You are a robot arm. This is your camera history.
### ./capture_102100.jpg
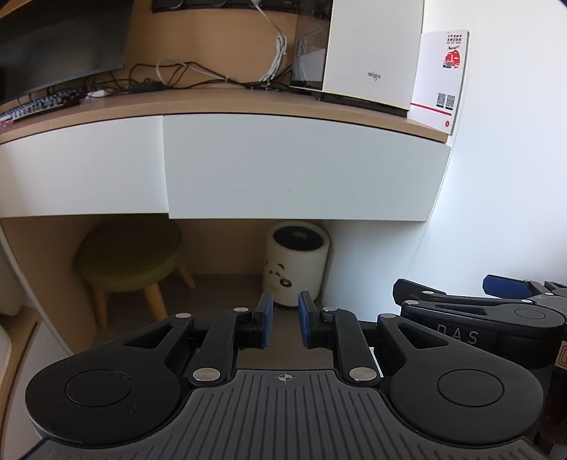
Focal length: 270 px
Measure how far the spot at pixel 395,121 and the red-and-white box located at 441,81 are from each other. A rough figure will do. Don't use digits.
Sixteen centimetres.
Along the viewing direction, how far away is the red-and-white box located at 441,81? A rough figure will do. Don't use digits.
Thirty-eight centimetres.
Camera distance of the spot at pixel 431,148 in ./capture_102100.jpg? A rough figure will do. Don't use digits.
Thirty-nine centimetres.
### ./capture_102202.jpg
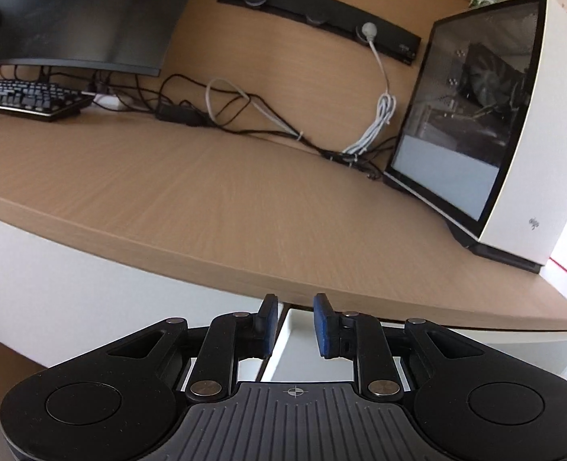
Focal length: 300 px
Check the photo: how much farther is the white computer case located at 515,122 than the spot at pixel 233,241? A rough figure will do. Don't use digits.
Eight centimetres.
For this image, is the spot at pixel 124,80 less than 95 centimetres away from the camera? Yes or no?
Yes.
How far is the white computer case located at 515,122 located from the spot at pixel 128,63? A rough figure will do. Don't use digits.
Sixty-five centimetres.
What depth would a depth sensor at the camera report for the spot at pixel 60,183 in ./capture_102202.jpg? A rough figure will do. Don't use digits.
Nineteen centimetres.
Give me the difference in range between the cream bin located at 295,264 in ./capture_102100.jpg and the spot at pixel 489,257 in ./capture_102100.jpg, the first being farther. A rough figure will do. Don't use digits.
Fifty-nine centimetres.
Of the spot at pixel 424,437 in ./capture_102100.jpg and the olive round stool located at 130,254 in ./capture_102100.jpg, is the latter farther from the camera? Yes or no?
Yes.
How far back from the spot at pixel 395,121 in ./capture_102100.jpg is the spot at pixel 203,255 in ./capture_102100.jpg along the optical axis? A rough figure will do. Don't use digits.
Seventy-three centimetres.
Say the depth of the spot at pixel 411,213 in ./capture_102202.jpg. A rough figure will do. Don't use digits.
Forty-three centimetres.
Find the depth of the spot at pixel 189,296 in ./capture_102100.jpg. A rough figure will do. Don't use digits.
One hundred four centimetres.
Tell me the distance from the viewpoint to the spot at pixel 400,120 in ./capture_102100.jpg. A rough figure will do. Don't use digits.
Thirty-eight centimetres.
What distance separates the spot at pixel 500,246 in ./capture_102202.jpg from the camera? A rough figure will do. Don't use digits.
Thirty-four centimetres.
